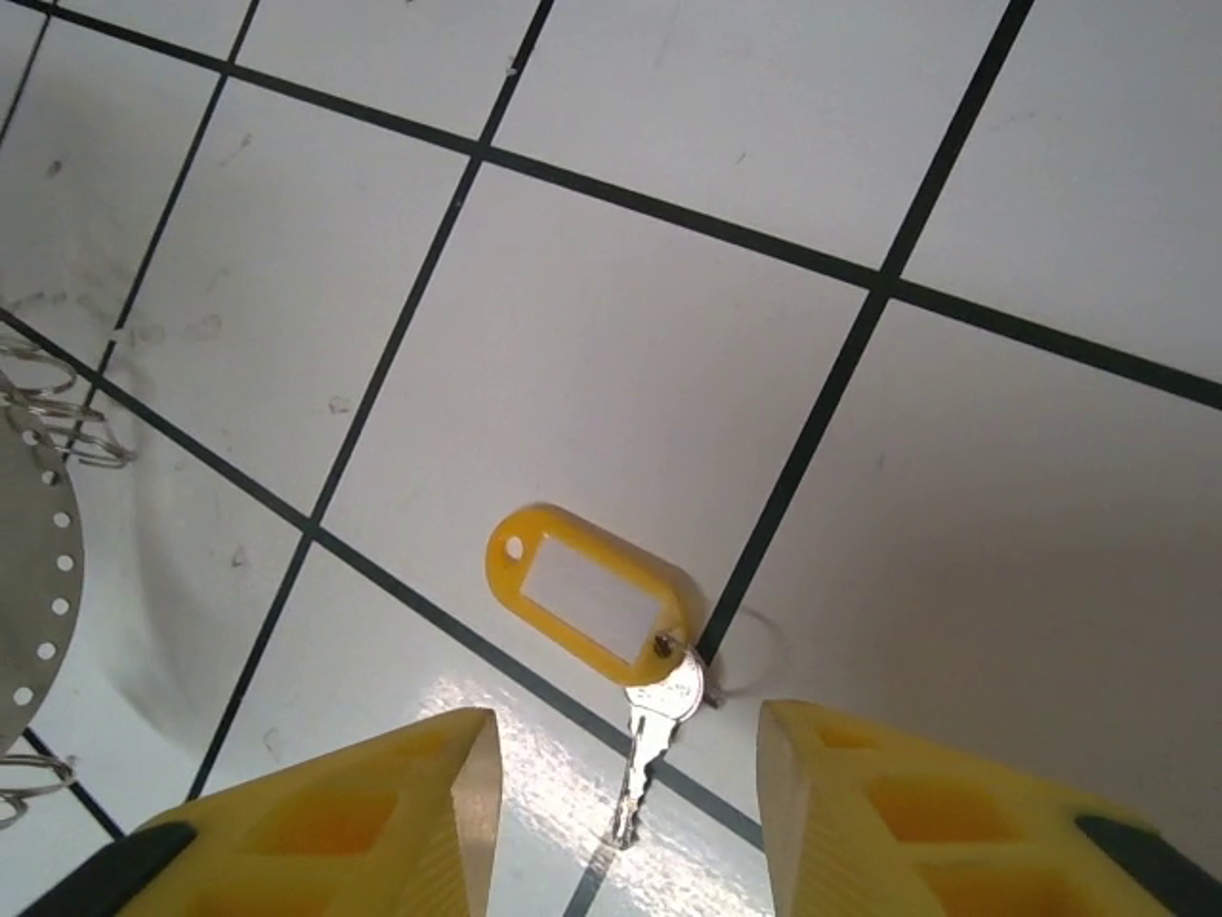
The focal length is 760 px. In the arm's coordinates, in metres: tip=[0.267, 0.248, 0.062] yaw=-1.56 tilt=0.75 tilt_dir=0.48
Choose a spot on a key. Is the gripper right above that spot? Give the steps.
Key: pixel (650, 736)
Spot straight below the gripper: (733, 699)
Gap right in the picture ≈ -0.017 m
Gap up in the picture ≈ -0.008 m
Picture right, in the arm's axes = (cos(yaw), sin(yaw)) = (cos(-1.56), sin(-1.56)) = (0.011, -1.000)
Picture up, in the arm's axes = (-sin(yaw), cos(yaw)) = (1.000, 0.011)
Move = gap right * picture right + gap up * picture up = -0.017 * (0.011, -1.000) + (-0.008) * (1.000, 0.011) = (-0.008, 0.017) m
Goal = tip + move = (0.267, 0.248) + (-0.008, 0.017) = (0.259, 0.265) m
Length of the move = sqrt((-0.008)^2 + 0.017^2) = 0.019 m
Lined up (within 0.02 m)? 0.019 < 0.02, so yes
